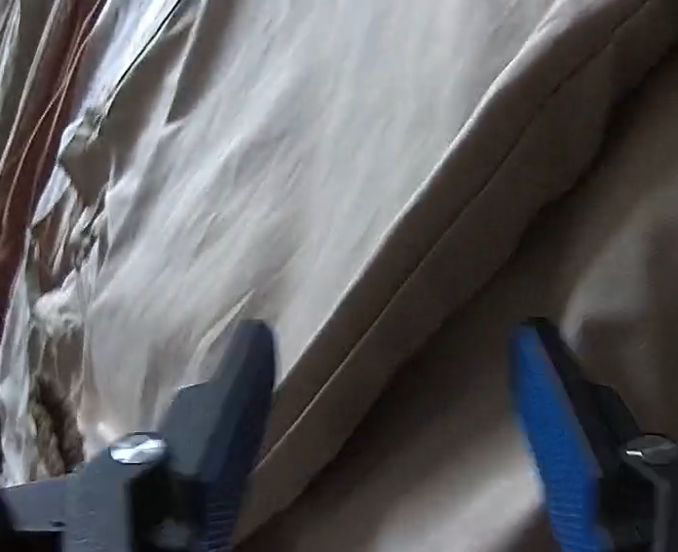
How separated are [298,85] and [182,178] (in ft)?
0.324

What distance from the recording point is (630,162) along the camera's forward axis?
0.106m

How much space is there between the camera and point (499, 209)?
0.390 ft

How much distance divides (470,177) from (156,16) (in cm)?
37.0

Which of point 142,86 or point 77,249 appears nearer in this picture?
point 142,86

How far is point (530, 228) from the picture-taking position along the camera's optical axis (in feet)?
0.406

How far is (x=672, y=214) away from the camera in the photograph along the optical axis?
9.6 centimetres

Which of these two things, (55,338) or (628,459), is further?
(55,338)

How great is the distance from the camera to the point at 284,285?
197 millimetres

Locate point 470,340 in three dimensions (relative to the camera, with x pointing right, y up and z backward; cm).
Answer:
(2.9, -1.5, -13.3)

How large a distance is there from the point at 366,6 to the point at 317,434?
137 mm

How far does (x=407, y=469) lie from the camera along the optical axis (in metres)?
0.138

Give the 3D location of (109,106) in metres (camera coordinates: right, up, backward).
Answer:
(-0.162, 0.112, -0.384)

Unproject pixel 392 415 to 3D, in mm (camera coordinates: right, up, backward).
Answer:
(13, -35, -147)

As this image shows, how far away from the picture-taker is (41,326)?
17.30 inches

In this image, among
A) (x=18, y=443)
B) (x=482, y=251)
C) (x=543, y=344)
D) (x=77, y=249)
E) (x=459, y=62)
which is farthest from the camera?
(x=18, y=443)

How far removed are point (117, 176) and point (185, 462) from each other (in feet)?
1.091

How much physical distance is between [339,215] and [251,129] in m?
0.081

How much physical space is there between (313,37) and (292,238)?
79mm

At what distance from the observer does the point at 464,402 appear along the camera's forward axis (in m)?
0.129

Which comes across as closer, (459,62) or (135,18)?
(459,62)

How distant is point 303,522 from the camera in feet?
0.545

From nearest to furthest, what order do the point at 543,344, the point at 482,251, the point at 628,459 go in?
the point at 628,459, the point at 543,344, the point at 482,251
